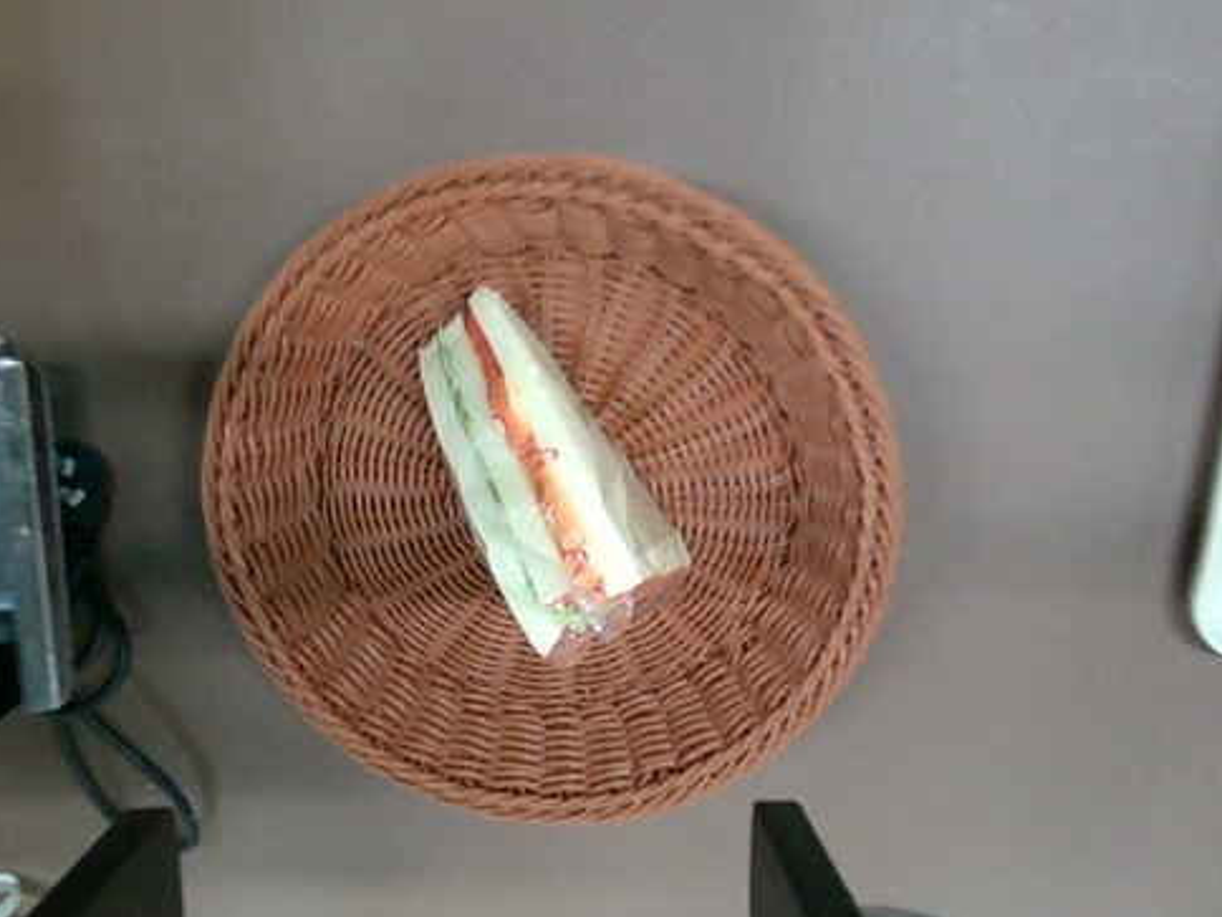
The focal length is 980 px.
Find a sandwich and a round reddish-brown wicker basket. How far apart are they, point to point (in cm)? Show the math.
Sandwich: pixel (541, 471), depth ~ 36.0 cm
Round reddish-brown wicker basket: pixel (751, 418), depth ~ 43.4 cm
Difference across the image ~ 9.2 cm
Depth difference = 43.4 - 36.0 = 7.4 cm
Distance = sqrt(difference across the image**2 + depth difference**2) = sqrt(9.2**2 + 7.4**2) = 11.8 cm
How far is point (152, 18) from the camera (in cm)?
41.3
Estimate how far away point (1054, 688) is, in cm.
47.8
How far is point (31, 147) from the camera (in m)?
0.432
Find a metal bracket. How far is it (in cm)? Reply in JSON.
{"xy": [18, 521], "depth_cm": 39.6}
